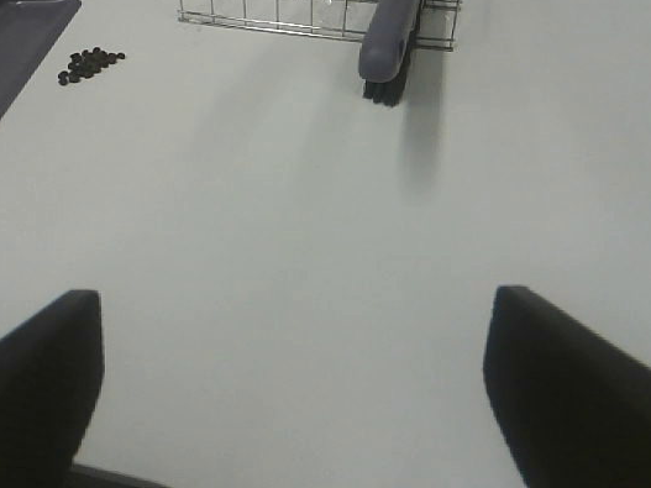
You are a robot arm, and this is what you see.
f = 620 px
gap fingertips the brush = 39.7 cm.
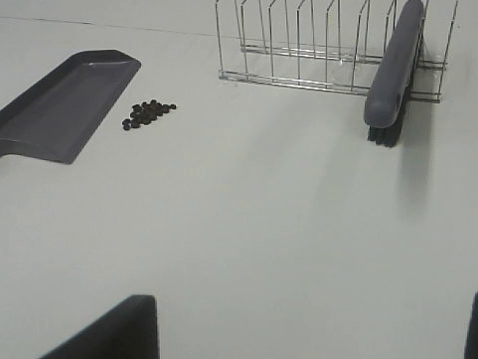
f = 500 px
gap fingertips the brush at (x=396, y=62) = 41.8 cm.
